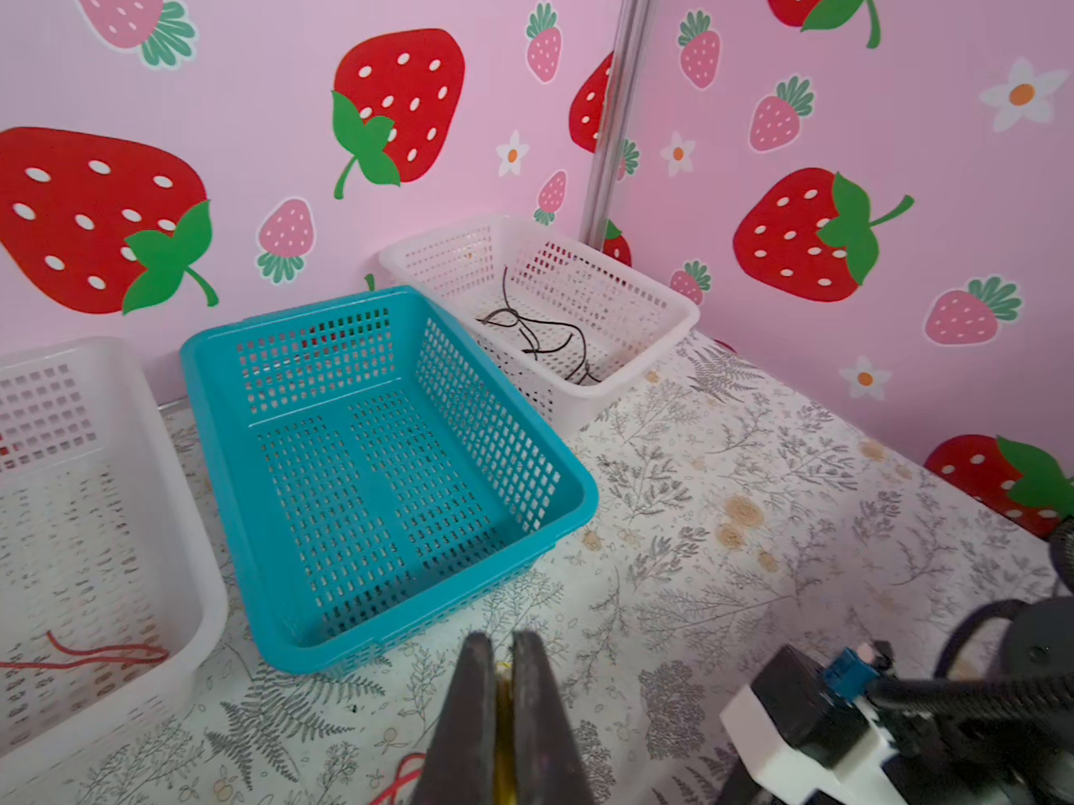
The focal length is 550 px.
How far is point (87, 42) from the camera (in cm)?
44.9
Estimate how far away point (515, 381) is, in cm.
59.1
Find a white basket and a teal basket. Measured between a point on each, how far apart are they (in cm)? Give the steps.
White basket: pixel (568, 283), depth ~ 80.1 cm
Teal basket: pixel (400, 484), depth ~ 55.5 cm
Offset across the image ~ 29.2 cm
Depth offset = 80.1 - 55.5 = 24.6 cm
Distance = sqrt(offset across the image**2 + depth offset**2) = sqrt(29.2**2 + 24.6**2) = 38.2 cm
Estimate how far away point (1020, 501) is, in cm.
65.2
